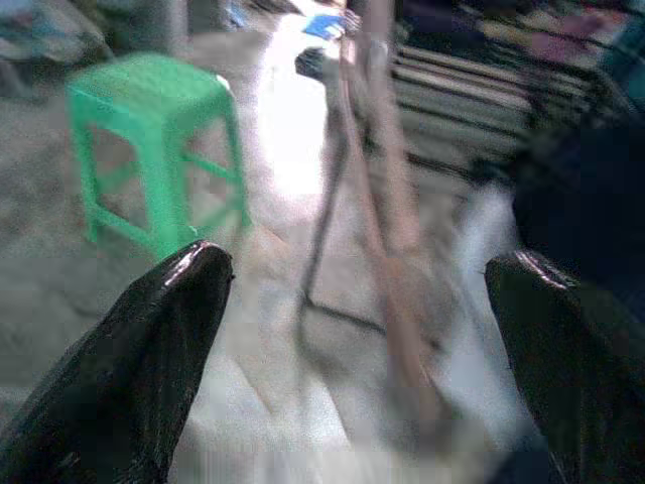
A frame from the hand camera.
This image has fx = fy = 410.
Query: Is it the spot at pixel (622, 358) or the spot at pixel (113, 270) that's closer to the camera?
Result: The spot at pixel (622, 358)
Query: Where along the depth axis is the spot at pixel (28, 275), counting from the camera in m?
Result: 0.902m
Query: Where along the depth axis is the spot at pixel (613, 92), counting from the camera in m?
Result: 0.931m
Query: Where along the depth axis is the spot at pixel (107, 230), counting from the camera in m?
Result: 1.026m
Query: Based on this photo, what's the distance between the spot at pixel (622, 358) and the spot at pixel (28, 275) in m?
Result: 1.090m
Query: Given 0.41m, is the spot at pixel (332, 414) nearer the camera than that? Return a boolean.
Result: False
